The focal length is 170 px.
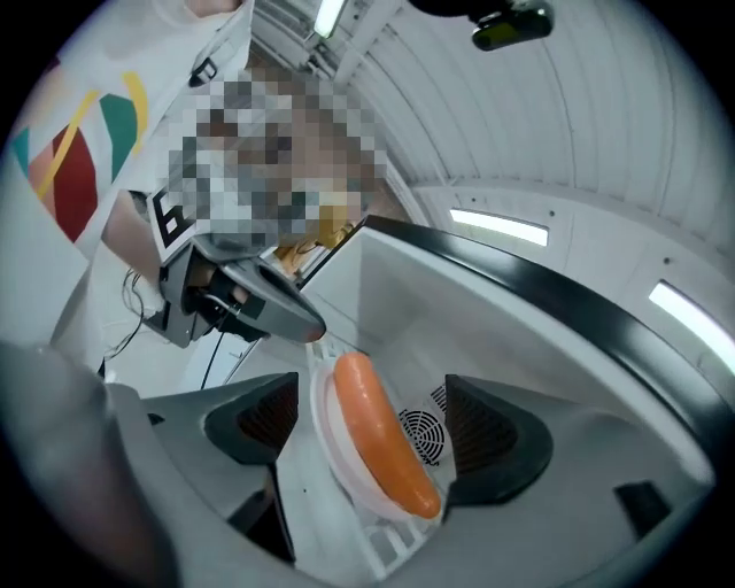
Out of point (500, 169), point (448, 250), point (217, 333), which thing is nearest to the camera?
point (448, 250)

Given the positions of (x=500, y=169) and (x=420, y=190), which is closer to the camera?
(x=500, y=169)

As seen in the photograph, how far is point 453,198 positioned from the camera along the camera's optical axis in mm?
2156

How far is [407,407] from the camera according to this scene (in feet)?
0.798

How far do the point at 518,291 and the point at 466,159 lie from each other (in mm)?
2258

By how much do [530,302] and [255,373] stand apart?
13.74 inches

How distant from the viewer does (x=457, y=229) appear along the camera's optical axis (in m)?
2.714

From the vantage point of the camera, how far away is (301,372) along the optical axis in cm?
25.5

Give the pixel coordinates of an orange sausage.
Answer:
(378, 431)

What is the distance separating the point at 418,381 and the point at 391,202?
303.9 centimetres

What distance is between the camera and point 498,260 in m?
0.081

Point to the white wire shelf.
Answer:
(385,540)

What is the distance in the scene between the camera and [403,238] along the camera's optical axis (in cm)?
15.2

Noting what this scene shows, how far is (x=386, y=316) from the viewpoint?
0.292m

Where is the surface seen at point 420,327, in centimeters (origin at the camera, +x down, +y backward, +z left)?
(6.5, -30.4, -9.4)

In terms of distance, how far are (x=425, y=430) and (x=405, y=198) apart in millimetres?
2903

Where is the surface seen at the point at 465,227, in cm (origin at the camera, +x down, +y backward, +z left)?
(-104.5, -251.0, -156.7)

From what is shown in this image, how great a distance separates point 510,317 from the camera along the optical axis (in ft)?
0.221

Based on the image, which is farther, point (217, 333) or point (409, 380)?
point (217, 333)

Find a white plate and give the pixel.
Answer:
[332,454]
